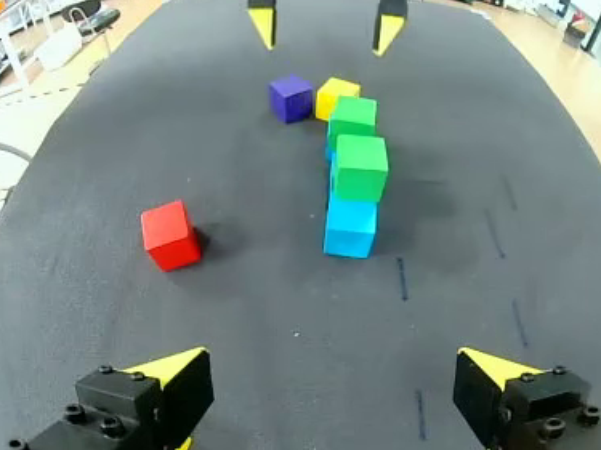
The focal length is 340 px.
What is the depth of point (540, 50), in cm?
258.7
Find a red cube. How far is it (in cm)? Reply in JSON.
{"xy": [169, 237], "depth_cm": 18.5}
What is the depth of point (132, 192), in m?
0.236
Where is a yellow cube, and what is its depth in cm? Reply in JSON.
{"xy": [337, 87], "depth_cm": 28.6}
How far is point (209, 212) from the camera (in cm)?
23.4
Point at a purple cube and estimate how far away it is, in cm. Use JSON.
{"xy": [290, 93], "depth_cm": 27.4}
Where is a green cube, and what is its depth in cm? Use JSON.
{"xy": [358, 170], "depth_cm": 19.1}
